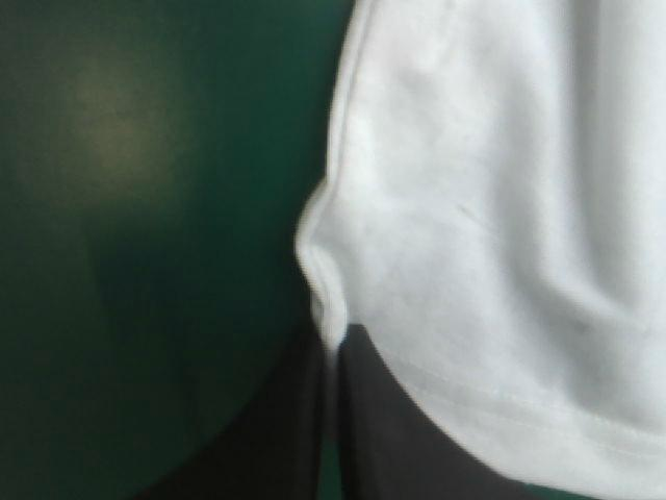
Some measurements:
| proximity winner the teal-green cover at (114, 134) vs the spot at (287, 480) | the spot at (287, 480) |
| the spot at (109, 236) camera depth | 110 mm |
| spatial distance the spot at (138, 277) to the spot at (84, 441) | 48 mm |
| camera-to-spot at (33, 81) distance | 98 mm |
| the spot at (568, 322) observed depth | 123 mm |
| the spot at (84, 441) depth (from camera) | 129 mm |
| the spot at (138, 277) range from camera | 114 mm |
